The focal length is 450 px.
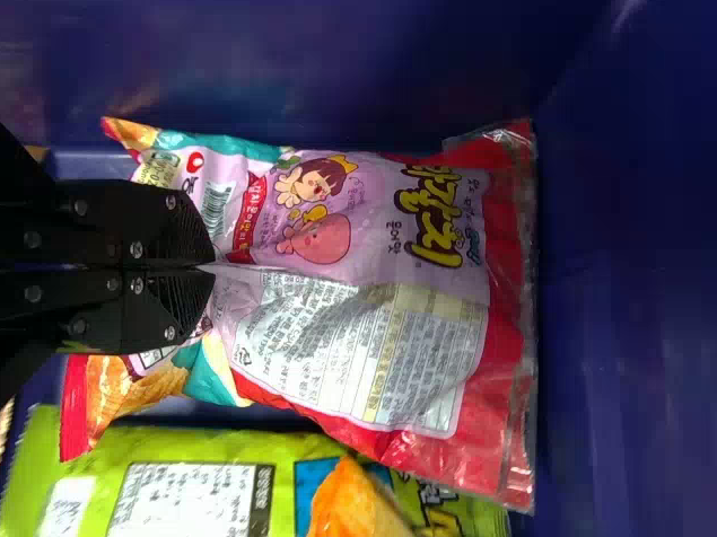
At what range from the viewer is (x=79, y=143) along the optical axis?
9.81 inches

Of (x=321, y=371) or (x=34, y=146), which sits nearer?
(x=321, y=371)

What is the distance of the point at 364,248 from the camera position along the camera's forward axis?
18.1 cm

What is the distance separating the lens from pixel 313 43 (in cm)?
17.2

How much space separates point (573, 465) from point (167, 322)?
15.7cm

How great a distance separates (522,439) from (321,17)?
17.8 cm

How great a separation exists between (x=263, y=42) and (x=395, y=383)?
14.2cm

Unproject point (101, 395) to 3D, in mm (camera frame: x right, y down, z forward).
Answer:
(-105, 52, 182)

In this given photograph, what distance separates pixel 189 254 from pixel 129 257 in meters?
0.024

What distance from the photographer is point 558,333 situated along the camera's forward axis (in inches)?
7.12

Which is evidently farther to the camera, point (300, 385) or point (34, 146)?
point (34, 146)

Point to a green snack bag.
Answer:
(189, 482)

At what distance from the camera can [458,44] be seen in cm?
17.0

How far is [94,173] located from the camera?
25.1 cm

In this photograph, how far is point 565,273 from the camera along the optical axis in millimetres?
177

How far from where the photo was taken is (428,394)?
0.173m

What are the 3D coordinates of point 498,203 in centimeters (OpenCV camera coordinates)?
(6.3, -2.9, 19.8)

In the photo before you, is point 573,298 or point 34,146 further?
point 34,146
